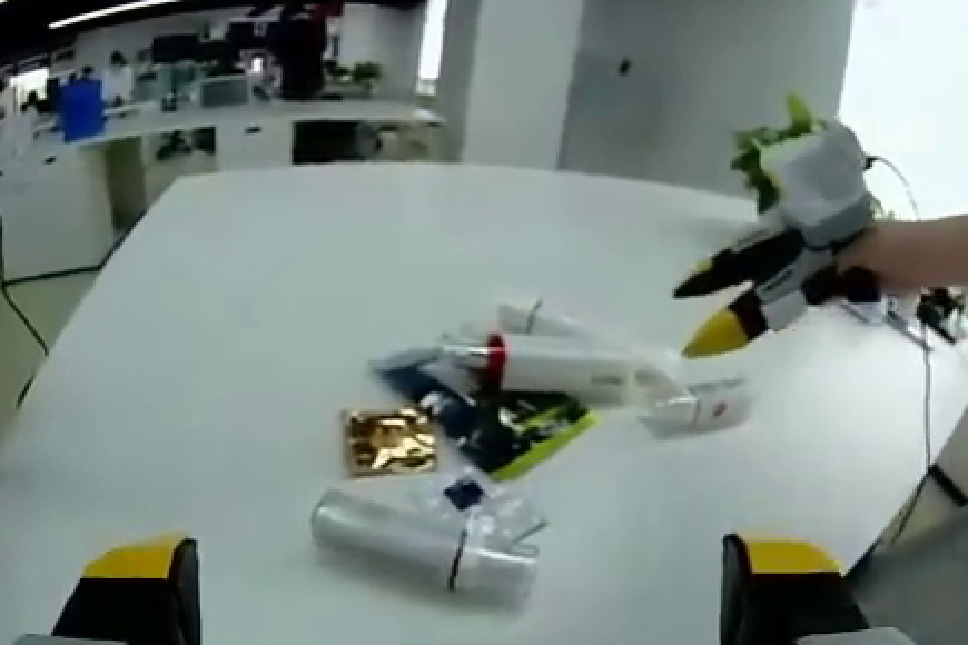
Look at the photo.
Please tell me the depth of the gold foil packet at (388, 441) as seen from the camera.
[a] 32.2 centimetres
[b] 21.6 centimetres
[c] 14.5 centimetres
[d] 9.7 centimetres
a
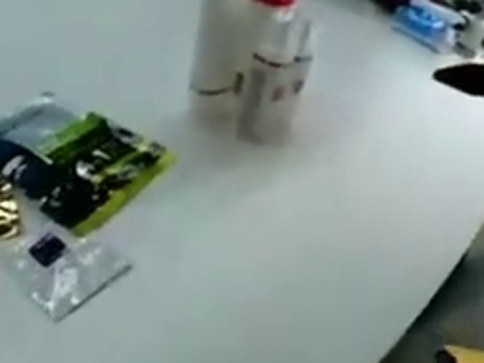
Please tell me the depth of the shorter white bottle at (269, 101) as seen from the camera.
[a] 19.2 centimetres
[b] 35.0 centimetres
b
